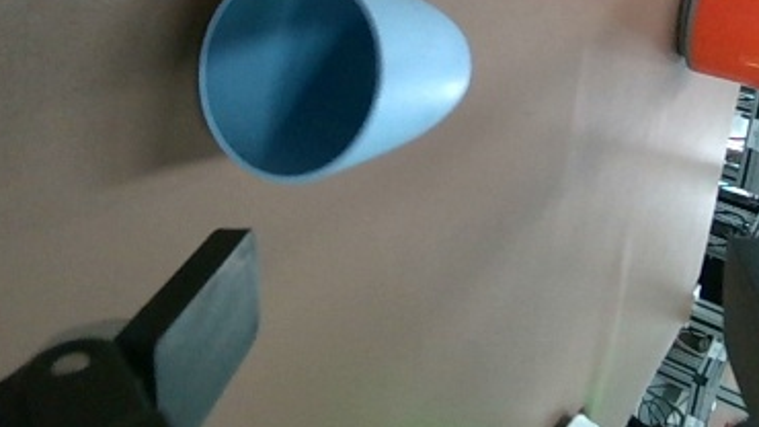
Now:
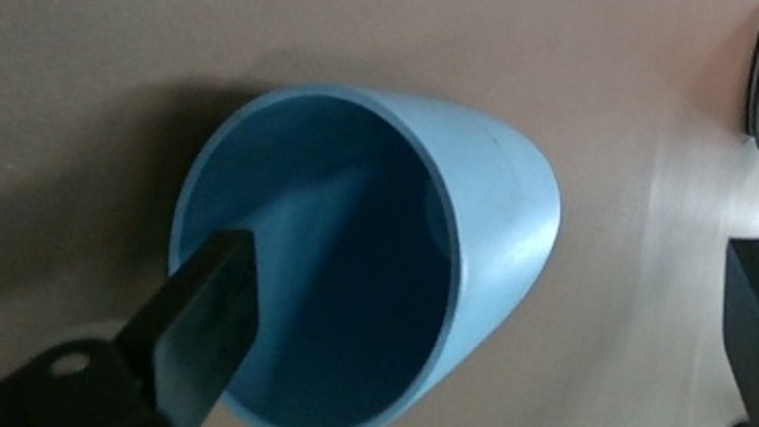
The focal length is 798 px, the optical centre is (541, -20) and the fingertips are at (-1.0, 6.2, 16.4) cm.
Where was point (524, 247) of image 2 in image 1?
[432, 85]
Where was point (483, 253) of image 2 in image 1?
[398, 79]
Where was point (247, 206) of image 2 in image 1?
[249, 49]
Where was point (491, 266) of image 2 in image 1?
[404, 88]
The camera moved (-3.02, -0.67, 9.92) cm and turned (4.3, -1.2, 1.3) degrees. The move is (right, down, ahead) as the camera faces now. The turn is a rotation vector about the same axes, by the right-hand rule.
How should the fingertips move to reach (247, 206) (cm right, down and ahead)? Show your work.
Match in image 1: (249, 49)
Lens distortion: small
With the camera's turn undone = (249, 49) rotated by (-4.3, 1.2, -1.3) degrees = (267, 116)
Parallax in y = 116 - 206 = -90 px
Pixels from centre = 116 - (-20) = 136 px
Depth = (focal length * move down - pixels from centre * move ahead) / parallax = (798 * (-0.67) - 136 * 9.92) / (-90) = (-534.66 - 1349.12) / (-90) = -1883.78 / (-90) = 20.9 cm
Right of the camera = (x - centre x) * depth / focal length = (247 - 541) * 20.9 / 798 = -7.7 cm
Down from the camera = (y - centre y) * depth / focal length = (206 - (-20)) * 20.9 / 798 = 5.9 cm
Offset = (right, down, depth) - fingertips = (-7.7, 5.9, 20.9) - (-1.0, 6.2, 16.4) = (-6.7, -0.3, 4.5) cm
Would the fingertips close on that exact spot? no
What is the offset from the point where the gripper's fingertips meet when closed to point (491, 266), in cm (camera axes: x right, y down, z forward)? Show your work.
Match in image 1: (404, 88)
Lens distortion: small
With the camera's turn undone = (404, 88) rotated by (-4.3, 1.2, -1.3) degrees = (423, 152)
Parallax in y = 152 - 266 = -114 px
Pixels from centre = 152 - (-20) = 172 px
Depth = (focal length * move down - pixels from centre * move ahead) / parallax = (798 * (-0.67) - 172 * 9.92) / (-114) = (-534.66 - 1706.24) / (-114) = -2240.9 / (-114) = 19.7 cm
Right of the camera = (x - centre x) * depth / focal length = (491 - 541) * 19.7 / 798 = -1.2 cm
Down from the camera = (y - centre y) * depth / focal length = (266 - (-20)) * 19.7 / 798 = 7.1 cm
Offset = (right, down, depth) - fingertips = (-1.2, 7.1, 19.7) - (-1.0, 6.2, 16.4) = (-0.2, 0.9, 3.3) cm
Would the fingertips close on that exact spot? no
